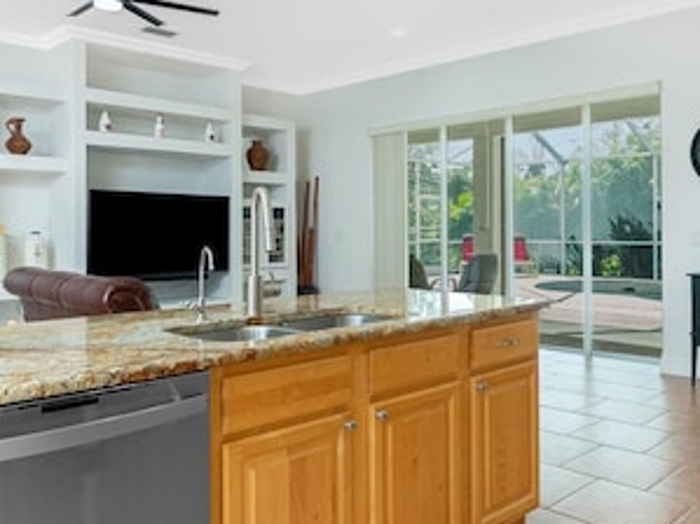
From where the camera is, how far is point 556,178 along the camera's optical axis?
5.86 meters

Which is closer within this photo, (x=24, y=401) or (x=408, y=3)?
(x=24, y=401)

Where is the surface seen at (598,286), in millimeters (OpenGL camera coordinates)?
(2203, -214, -5600)

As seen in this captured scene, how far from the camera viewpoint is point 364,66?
23.6 feet

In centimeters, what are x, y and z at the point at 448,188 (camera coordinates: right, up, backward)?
(107, 78, -687)

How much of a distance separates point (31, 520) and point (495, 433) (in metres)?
1.46

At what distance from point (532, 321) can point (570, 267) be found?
356 cm

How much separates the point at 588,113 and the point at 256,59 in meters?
3.38

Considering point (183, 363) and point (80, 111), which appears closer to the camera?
point (183, 363)

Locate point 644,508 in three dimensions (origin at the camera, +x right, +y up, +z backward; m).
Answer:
(1.23, -1.02, -2.65)

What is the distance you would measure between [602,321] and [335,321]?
392 cm

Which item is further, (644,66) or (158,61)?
(158,61)

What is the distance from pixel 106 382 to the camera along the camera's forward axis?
1453 millimetres

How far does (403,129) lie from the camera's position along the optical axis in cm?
703

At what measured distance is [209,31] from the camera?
586 centimetres

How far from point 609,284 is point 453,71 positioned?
262 cm

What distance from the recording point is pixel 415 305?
2.49 metres

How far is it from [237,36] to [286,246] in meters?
2.44

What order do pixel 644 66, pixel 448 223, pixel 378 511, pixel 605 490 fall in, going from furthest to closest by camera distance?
1. pixel 448 223
2. pixel 644 66
3. pixel 605 490
4. pixel 378 511

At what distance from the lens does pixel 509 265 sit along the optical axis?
6.28 meters

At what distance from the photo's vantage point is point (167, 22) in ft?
18.3

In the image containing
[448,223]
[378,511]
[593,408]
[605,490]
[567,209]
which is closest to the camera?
[378,511]

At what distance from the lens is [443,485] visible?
2.15m
